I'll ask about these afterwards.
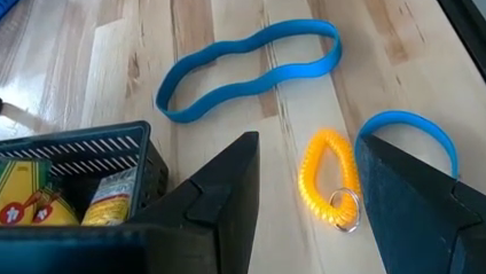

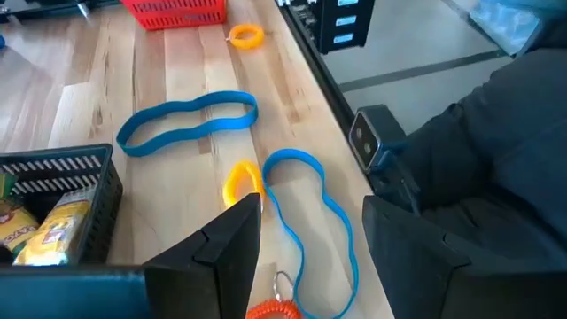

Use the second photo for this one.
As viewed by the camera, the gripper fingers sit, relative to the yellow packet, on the right.
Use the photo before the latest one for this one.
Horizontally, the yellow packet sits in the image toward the left.
